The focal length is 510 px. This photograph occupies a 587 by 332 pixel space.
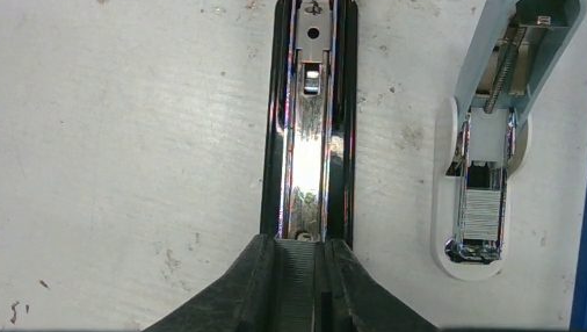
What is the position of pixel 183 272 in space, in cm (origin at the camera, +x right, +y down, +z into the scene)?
(-4.2, 4.1, 19.6)

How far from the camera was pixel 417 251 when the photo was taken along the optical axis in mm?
190

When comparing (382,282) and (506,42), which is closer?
(506,42)

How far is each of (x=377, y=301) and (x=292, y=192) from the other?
0.076m

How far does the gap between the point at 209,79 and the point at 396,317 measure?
0.140 metres

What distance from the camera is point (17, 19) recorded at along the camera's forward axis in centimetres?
20.8

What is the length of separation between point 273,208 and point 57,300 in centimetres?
9.7

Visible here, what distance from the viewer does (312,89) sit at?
169 millimetres

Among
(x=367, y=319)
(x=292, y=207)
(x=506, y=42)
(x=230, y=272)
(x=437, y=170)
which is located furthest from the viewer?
(x=437, y=170)

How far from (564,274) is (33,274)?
0.206 m

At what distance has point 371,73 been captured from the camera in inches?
7.73

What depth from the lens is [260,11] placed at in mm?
201

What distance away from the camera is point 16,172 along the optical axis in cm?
20.3

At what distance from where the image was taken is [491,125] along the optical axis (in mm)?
170

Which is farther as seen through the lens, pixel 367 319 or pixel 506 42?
pixel 506 42

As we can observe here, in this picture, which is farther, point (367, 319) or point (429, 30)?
point (429, 30)

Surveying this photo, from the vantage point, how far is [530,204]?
0.188 metres

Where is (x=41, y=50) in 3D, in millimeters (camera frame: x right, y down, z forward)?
(-101, -46, 206)

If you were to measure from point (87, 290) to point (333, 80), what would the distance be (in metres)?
0.125

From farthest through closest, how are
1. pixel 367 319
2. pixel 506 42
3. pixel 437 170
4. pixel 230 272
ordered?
pixel 437 170
pixel 506 42
pixel 230 272
pixel 367 319

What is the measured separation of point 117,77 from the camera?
0.667ft

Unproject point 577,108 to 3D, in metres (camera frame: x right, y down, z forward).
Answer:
(0.109, -0.022, 0.190)

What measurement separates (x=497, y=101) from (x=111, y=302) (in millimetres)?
160
